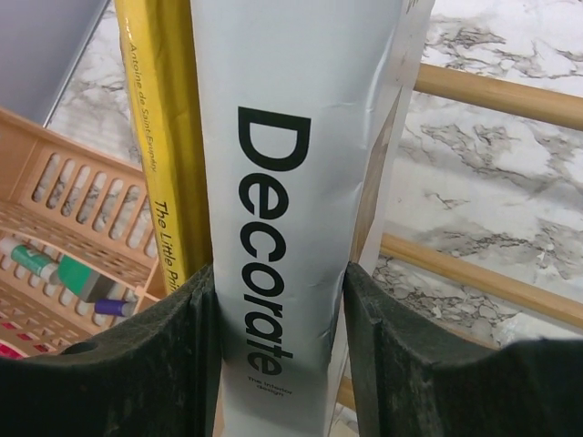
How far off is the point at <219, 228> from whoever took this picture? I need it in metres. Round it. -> Depth: 0.10 m.
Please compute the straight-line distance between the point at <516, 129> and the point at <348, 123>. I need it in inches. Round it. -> Straight line: 12 in.
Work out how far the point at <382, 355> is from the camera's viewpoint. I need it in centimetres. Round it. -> 8 cm, roughly.
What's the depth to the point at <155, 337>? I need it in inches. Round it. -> About 3 in.
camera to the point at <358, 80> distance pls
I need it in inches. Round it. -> I'd say 3 in.
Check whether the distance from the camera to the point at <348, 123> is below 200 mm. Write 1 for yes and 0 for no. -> 1
